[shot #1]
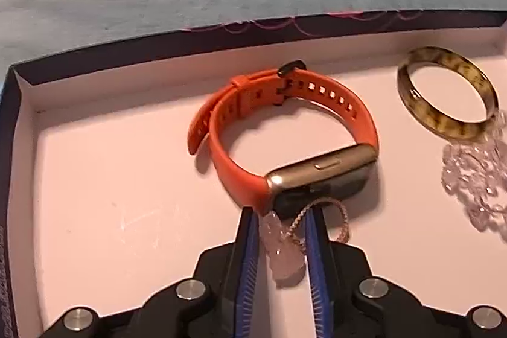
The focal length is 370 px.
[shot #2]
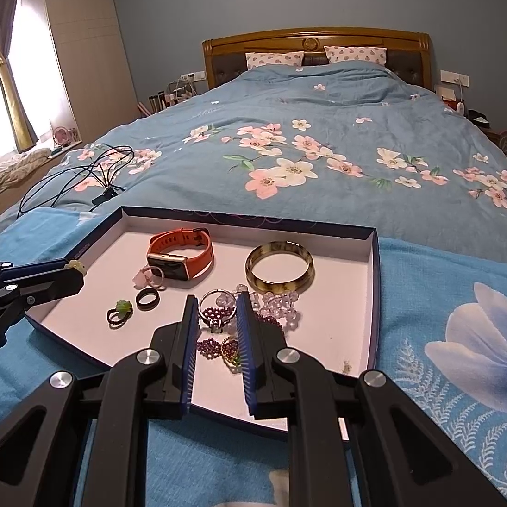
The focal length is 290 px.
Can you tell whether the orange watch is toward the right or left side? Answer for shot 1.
Right.
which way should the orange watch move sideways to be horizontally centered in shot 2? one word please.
Right.
